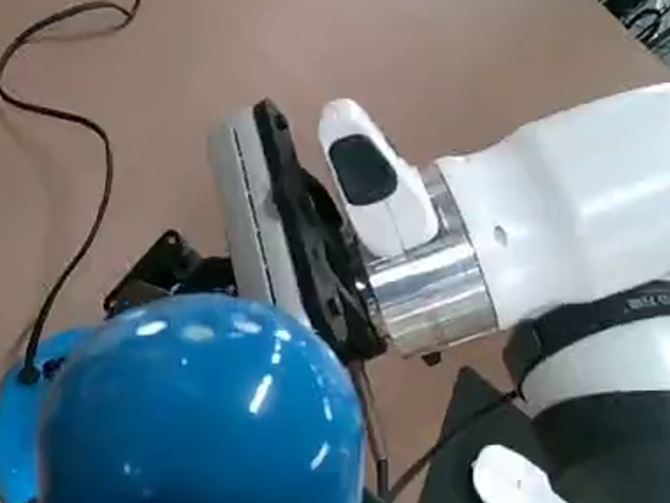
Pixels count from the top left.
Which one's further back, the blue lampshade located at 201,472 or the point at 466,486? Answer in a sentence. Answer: The point at 466,486, it's more distant.
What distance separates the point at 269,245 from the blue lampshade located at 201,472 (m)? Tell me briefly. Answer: Estimated: 0.159 metres.
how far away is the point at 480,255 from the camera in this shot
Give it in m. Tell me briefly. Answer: About 0.298 metres.
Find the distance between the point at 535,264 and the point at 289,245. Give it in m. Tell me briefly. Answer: About 0.111 metres.
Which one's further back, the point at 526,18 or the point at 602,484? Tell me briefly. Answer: Probably the point at 526,18.
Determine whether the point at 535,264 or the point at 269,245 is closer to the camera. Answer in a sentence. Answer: The point at 269,245 is nearer.
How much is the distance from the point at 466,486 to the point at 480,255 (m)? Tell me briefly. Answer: Somewhere around 0.321 metres.
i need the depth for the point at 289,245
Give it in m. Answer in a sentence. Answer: The depth is 0.257 metres.
